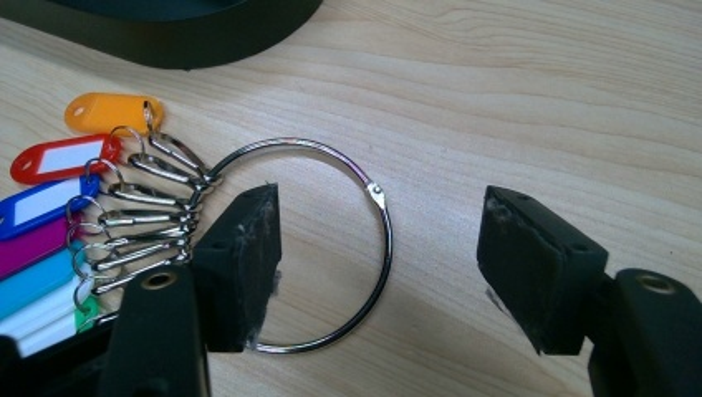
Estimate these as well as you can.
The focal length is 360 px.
At what distance from the camera does the tags at (x=50, y=215) appear, in inches?
5.8

At what distance from the camera does the surface at (x=586, y=55) appear, in inches?
7.0

At what distance from the camera does the surface at (x=562, y=73) appear, in inches?
6.9

